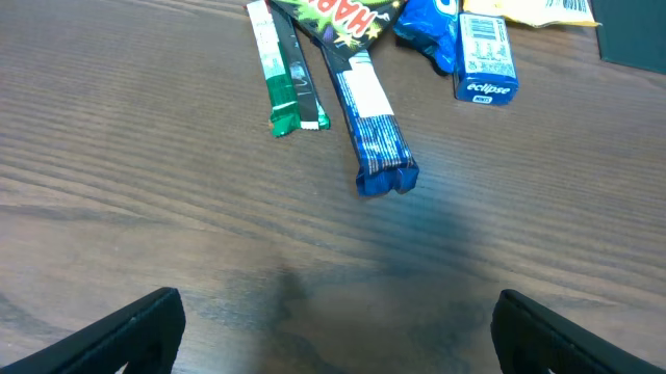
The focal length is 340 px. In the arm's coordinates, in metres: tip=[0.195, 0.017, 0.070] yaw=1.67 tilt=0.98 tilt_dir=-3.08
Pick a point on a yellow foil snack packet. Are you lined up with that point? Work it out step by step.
Yellow foil snack packet: pixel (572, 16)
Going straight down, the gripper lands at: (323, 338)
Error right in the image ~ 0.200 m
Error up in the image ~ 0.243 m
Image right, in the arm's axes = (cos(yaw), sin(yaw)) = (cos(1.67), sin(1.67)) = (-0.099, 0.995)
Image up, in the arm's axes = (-sin(yaw), cos(yaw)) = (-0.995, -0.099)
Move = error right * image right + error up * image up = 0.200 * (-0.099, 0.995) + 0.243 * (-0.995, -0.099) = (-0.262, 0.175) m
New position = tip + move = (0.195, 0.017) + (-0.262, 0.175) = (-0.067, 0.192) m
Length of the move = sqrt((-0.262)**2 + 0.175**2) = 0.315 m
Lined up (within 0.02 m)? 0.315 >= 0.02, so no
